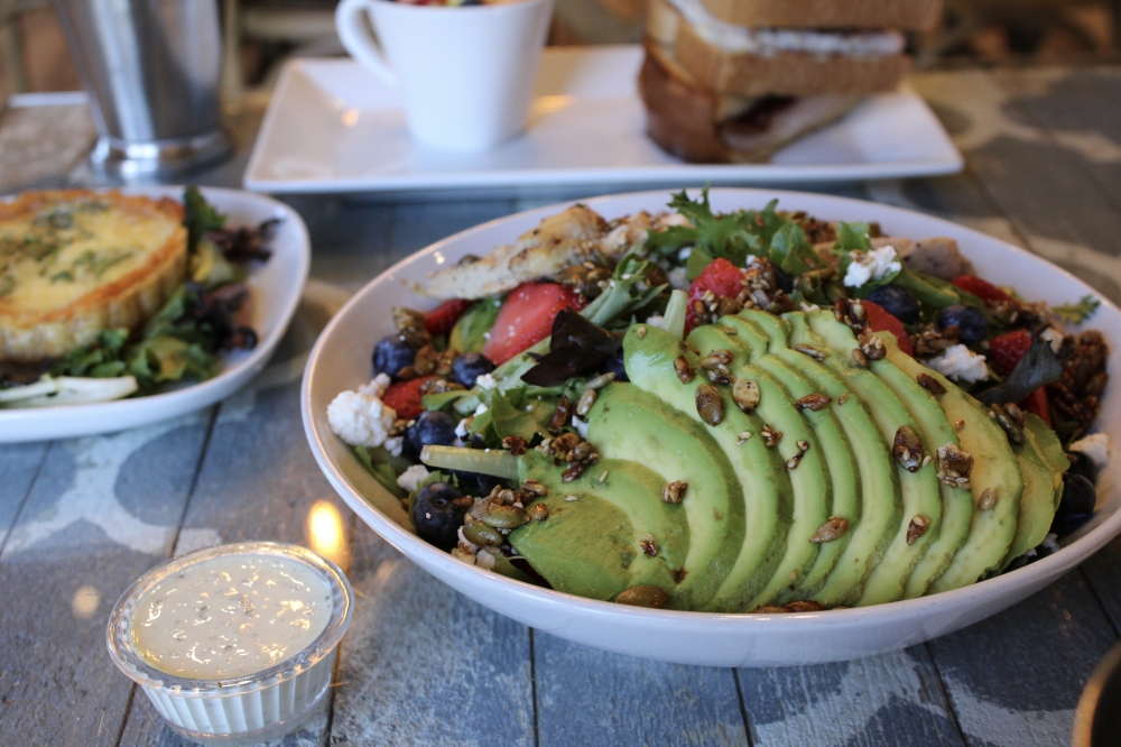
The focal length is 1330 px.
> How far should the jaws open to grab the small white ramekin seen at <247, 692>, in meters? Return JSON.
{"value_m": 0.055}
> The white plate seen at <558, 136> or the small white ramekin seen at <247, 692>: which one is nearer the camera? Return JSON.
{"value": "small white ramekin"}
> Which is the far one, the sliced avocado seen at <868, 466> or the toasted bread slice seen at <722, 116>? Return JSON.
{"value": "toasted bread slice"}
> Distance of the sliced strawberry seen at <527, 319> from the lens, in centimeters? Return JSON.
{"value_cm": 43.4}
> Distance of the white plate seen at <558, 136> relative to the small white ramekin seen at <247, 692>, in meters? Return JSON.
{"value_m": 0.388}
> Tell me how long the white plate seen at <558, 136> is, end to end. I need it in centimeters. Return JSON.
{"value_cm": 34.1}
